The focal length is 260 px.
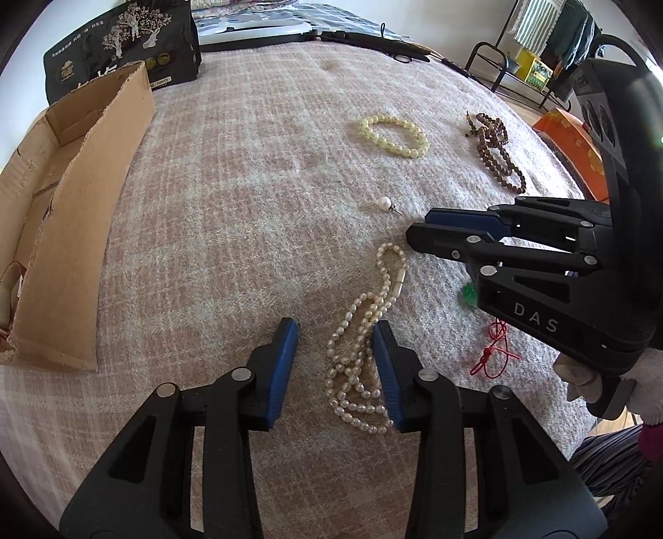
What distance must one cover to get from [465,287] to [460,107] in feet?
0.897

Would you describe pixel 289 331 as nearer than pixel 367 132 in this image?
Yes

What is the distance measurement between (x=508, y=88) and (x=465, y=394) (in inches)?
107.10

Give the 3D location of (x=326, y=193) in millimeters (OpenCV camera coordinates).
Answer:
(-4, -42, 156)

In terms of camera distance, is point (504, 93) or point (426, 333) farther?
point (504, 93)

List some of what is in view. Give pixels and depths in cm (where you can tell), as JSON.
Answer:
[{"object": "coarse woven blanket", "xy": [248, 187], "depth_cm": 15.0}, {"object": "pearl necklace", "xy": [364, 344]}]

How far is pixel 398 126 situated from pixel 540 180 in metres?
0.205

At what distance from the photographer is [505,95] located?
4.491 feet

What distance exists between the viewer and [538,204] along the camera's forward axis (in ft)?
0.394

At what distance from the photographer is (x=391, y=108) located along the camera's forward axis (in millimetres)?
225

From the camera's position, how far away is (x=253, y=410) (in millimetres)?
62

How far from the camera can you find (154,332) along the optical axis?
0.103 meters

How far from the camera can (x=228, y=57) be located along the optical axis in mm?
261

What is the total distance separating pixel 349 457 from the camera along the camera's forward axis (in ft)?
0.304

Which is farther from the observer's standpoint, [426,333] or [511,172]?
[511,172]

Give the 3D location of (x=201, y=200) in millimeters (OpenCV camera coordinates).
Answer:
(-81, -38, 141)

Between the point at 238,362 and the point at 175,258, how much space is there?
67 millimetres

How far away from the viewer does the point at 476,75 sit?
4.750 ft
